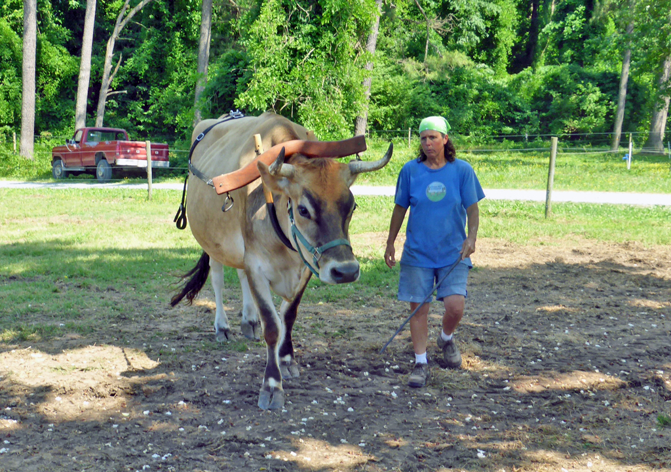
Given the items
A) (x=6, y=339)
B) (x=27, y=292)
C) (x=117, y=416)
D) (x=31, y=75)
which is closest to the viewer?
(x=117, y=416)

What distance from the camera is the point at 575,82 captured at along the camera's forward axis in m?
31.0

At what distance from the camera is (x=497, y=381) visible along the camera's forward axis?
15.5 feet

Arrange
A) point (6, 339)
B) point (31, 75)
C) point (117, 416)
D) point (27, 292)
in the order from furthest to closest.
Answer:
point (31, 75), point (27, 292), point (6, 339), point (117, 416)

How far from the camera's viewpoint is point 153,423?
3.93m

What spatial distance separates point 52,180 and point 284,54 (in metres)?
9.47

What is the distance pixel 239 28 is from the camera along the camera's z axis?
20172mm

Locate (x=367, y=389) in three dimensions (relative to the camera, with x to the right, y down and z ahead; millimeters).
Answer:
(229, 1085, 4570)

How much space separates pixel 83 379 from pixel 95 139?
18.8 metres

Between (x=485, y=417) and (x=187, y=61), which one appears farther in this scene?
(x=187, y=61)

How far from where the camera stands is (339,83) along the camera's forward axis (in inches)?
766

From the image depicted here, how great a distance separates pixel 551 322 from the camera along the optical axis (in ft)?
20.4

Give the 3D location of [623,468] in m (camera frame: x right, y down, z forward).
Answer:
(1.49, 1.20, 3.35)

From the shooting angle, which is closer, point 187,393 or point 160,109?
point 187,393

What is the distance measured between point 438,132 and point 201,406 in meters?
2.44

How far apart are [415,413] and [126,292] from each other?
4195mm

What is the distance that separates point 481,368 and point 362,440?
5.20 ft

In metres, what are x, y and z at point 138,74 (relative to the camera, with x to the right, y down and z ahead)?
(-10.09, -8.27, 33.16)

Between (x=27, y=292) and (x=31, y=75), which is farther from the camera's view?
(x=31, y=75)

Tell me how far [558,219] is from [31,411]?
1031 centimetres

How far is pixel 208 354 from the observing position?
208 inches

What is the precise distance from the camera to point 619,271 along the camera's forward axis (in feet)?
27.4

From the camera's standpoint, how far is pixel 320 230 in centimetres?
381
